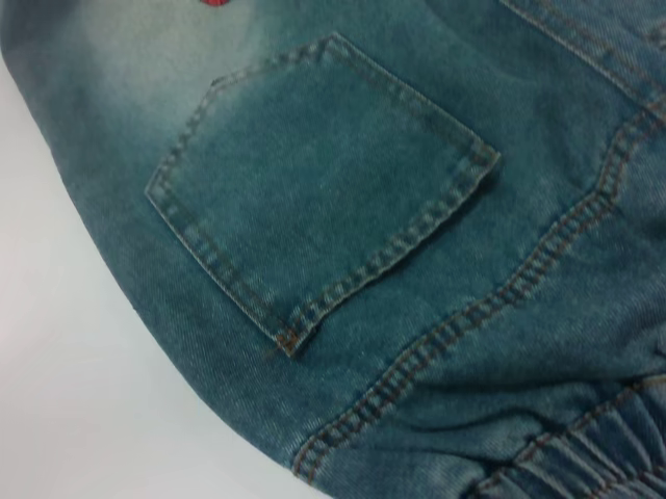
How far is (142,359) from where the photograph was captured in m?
0.266

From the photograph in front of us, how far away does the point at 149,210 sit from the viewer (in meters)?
0.296

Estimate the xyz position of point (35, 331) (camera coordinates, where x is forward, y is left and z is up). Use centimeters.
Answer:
(28.5, 13.6, -3.6)

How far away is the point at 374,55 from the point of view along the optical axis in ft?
0.978

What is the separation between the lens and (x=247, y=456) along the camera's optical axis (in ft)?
0.781

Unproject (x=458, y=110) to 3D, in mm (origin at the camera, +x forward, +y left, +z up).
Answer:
(273, -51, 61)

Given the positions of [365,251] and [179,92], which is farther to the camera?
[179,92]

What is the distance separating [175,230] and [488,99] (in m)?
0.150

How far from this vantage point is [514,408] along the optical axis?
22.4cm

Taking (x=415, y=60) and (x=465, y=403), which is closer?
(x=465, y=403)

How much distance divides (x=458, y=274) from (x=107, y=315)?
0.502ft

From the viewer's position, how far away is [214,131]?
0.304 metres

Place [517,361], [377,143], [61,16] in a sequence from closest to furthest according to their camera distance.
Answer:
[517,361]
[377,143]
[61,16]

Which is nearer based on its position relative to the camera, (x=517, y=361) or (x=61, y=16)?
(x=517, y=361)

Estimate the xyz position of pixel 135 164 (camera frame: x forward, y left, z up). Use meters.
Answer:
(0.310, 0.100, 0.042)

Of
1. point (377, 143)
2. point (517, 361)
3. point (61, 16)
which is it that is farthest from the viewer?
point (61, 16)

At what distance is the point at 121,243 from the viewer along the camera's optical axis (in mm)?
293

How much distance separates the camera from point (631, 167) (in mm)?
240

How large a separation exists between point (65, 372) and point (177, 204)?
8.8cm

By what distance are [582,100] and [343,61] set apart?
10.9cm

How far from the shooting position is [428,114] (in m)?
0.276

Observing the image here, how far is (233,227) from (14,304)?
111 mm

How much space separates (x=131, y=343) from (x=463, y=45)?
0.647 feet
